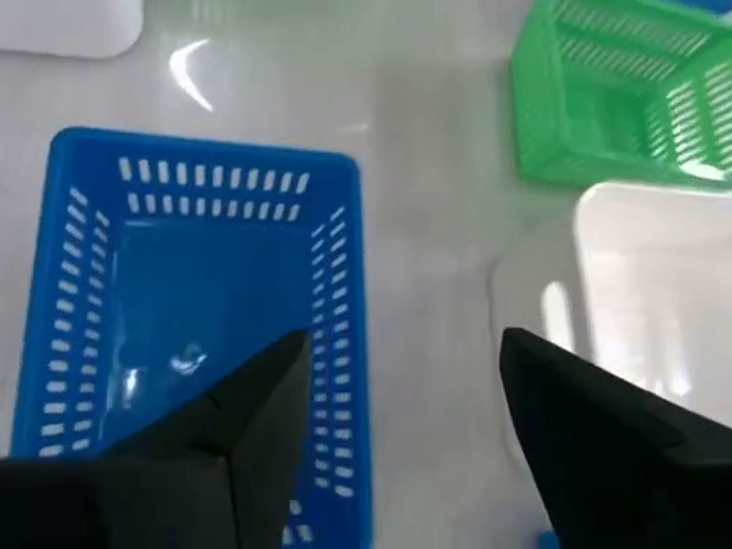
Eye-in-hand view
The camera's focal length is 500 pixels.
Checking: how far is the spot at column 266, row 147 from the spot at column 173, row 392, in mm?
112 millimeters
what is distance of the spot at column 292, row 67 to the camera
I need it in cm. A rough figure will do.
27 centimeters
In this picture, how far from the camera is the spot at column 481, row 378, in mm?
260 millimeters
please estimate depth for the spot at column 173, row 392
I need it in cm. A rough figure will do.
21 centimeters
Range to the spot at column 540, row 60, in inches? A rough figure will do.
11 inches
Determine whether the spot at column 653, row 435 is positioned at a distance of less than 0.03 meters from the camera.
No
